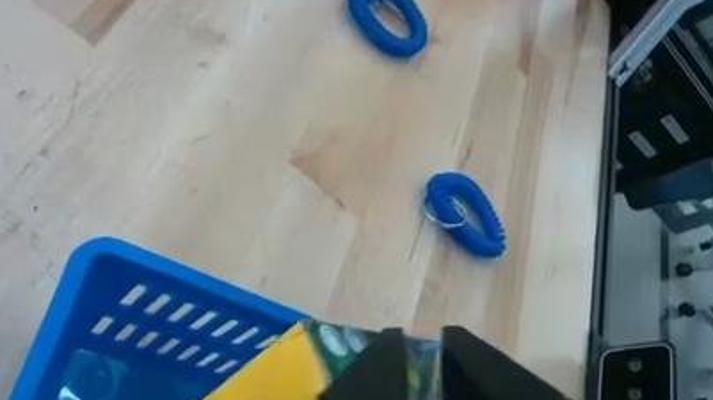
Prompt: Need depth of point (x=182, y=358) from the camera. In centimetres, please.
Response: It's about 17.7 cm away.

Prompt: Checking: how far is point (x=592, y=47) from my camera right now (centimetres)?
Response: Looks like 52.2 cm.

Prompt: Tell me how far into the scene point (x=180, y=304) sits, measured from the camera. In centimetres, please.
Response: That's 15.2 cm.

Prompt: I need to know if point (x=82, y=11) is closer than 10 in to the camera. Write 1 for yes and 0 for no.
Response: 1

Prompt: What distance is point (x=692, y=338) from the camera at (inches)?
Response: Close to 91.5 in.

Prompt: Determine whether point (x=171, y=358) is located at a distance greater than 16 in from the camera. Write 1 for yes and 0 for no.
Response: 0

